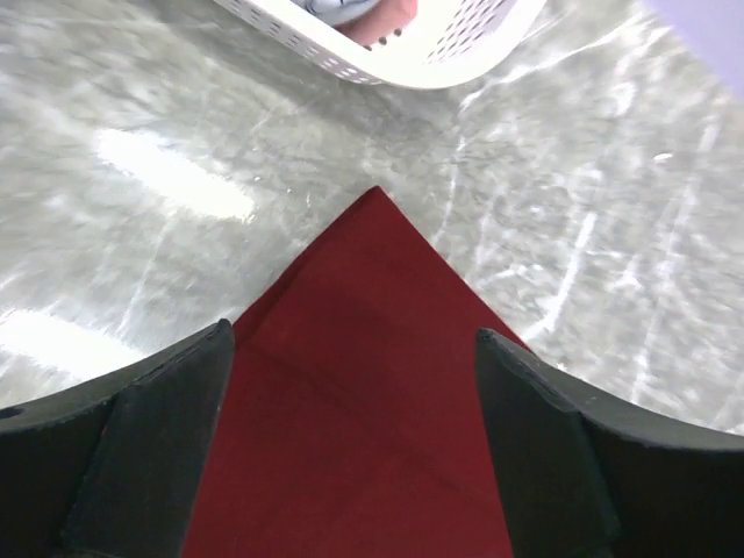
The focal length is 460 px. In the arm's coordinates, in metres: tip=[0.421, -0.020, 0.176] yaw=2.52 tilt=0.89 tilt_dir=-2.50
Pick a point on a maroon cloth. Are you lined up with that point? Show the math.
Maroon cloth: pixel (350, 450)
Spot straight below the gripper: (279, 298)
Error right in the picture ≈ 0.051 m
Error up in the picture ≈ -0.109 m
Picture right, in the arm's axes = (cos(yaw), sin(yaw)) = (cos(2.52), sin(2.52)) = (-0.813, 0.582)
Picture up, in the arm's axes = (-sin(yaw), cos(yaw)) = (-0.582, -0.813)
Move = error right × picture right + error up × picture up = 0.051 × (-0.813, 0.582) + (-0.109) × (-0.582, -0.813) = (0.022, 0.118) m
Target = tip + move = (0.421, -0.020) + (0.022, 0.118) = (0.443, 0.098) m
Distance to move = √(0.022² + 0.118²) = 0.120 m
Lined up (within 0.02 m)? 0.120 ≥ 0.02, so no
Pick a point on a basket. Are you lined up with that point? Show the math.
Basket: pixel (456, 40)
Spot straight below the gripper: (279, 298)
Error right in the picture ≈ 0.093 m
Error up in the picture ≈ 0.155 m
Picture right, in the arm's axes = (cos(yaw), sin(yaw)) = (cos(2.52), sin(2.52)) = (-0.813, 0.582)
Picture up, in the arm's axes = (-sin(yaw), cos(yaw)) = (-0.582, -0.813)
Move = error right × picture right + error up × picture up = 0.093 × (-0.813, 0.582) + 0.155 × (-0.582, -0.813) = (-0.166, -0.072) m
Target = tip + move = (0.421, -0.020) + (-0.166, -0.072) = (0.255, -0.092) m
Distance to move = √((-0.166)² + (-0.072)²) = 0.181 m
Lined up (within 0.02 m)? 0.181 ≥ 0.02, so no
